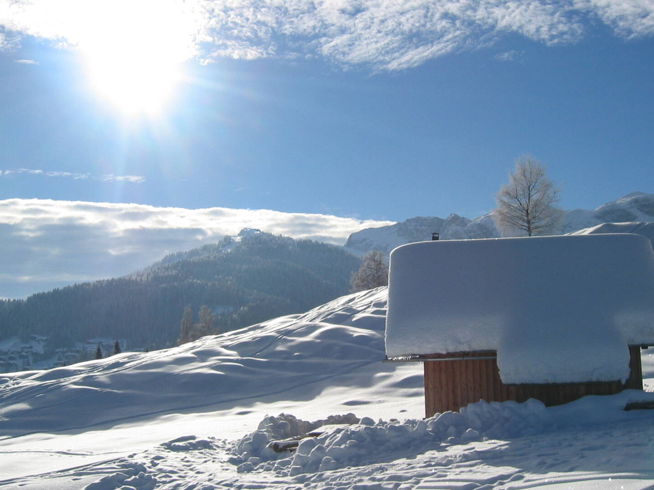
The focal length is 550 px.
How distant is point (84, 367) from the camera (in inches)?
1397

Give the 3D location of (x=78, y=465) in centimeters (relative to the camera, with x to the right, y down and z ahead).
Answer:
(-590, 525, 1318)

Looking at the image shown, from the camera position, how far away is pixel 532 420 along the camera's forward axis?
11.5m

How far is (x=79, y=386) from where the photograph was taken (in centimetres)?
3008

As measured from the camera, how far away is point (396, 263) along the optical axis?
15.2m

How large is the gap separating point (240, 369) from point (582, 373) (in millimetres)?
23194

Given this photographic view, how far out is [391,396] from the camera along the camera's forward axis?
25.4 m

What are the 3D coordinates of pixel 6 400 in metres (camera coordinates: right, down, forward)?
(-16.56, 8.05, 28.73)

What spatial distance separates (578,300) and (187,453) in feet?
35.1

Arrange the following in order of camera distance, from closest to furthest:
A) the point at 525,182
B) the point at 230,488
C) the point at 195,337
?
1. the point at 230,488
2. the point at 525,182
3. the point at 195,337

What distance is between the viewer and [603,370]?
40.2 ft

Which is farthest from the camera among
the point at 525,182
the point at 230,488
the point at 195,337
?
the point at 195,337

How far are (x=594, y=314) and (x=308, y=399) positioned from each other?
16859 mm

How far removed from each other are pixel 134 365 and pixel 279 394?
1047cm

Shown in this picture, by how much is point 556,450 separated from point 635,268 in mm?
6527

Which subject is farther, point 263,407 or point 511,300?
point 263,407

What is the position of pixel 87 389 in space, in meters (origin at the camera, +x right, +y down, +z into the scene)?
(-12.75, 7.71, 29.55)

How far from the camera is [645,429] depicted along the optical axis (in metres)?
10.1

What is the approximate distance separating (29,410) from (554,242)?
25.3 meters

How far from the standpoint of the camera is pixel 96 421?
25441mm

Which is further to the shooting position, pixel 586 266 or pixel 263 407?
pixel 263 407

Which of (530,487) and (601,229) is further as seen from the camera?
(601,229)

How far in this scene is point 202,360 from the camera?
34.1m
